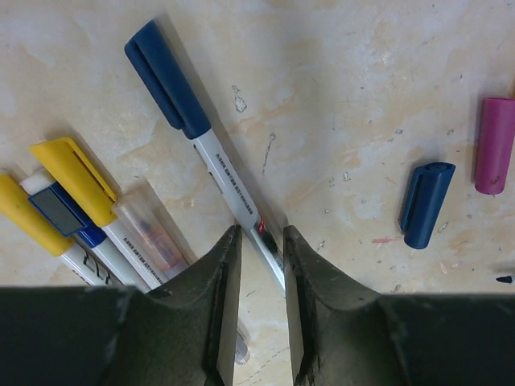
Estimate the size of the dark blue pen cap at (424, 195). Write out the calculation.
Real span: about 4.1 cm
Edges: (407, 245), (437, 162)
Apparent span = sqrt((437 - 407)^2 + (245 - 162)^2) = 88 px
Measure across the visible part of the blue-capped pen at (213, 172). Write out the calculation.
Real span: about 10.3 cm
Edges: (137, 32), (256, 249)
Apparent span = sqrt((256 - 137)^2 + (249 - 32)^2) = 247 px
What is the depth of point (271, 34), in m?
0.113
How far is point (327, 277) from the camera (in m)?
0.086
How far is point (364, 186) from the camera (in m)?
0.143
